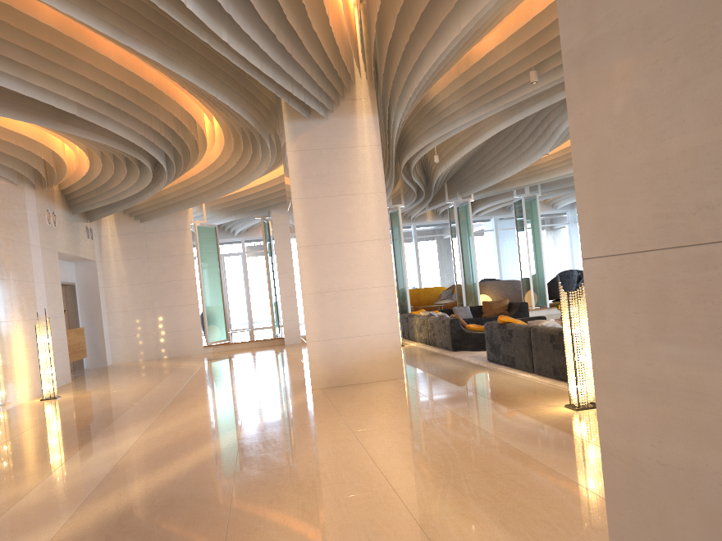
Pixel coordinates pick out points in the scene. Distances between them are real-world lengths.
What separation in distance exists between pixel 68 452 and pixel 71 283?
11.5m

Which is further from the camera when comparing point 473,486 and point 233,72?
point 233,72

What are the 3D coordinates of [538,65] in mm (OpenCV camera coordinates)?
(2133, -2463, 8758)

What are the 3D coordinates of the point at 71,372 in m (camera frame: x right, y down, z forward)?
(-6.73, 2.38, 17.10)

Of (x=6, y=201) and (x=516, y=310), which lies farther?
(x=516, y=310)

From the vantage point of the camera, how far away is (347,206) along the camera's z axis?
9.64 m

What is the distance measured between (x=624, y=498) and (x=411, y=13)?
21.4 feet

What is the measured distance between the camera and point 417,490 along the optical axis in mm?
4320

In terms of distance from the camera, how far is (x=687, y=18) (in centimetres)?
90

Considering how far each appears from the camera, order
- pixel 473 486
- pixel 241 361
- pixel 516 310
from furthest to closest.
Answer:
pixel 516 310, pixel 241 361, pixel 473 486

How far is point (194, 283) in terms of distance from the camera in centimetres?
1900

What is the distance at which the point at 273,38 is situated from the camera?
7.37 m

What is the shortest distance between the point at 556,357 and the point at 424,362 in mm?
3654

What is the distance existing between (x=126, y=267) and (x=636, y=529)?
61.6 feet

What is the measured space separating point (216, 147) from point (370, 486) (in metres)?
10.1

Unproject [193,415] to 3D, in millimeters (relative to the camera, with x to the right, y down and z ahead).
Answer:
(-1908, 1659, 8295)

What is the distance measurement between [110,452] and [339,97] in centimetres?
538

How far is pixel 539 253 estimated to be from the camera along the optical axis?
20.6 m

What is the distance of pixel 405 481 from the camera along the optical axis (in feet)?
14.9

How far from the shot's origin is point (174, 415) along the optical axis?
8449mm

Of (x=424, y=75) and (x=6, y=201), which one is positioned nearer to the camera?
(x=424, y=75)

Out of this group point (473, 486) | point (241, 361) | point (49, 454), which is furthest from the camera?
point (241, 361)

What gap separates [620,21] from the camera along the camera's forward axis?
1064mm
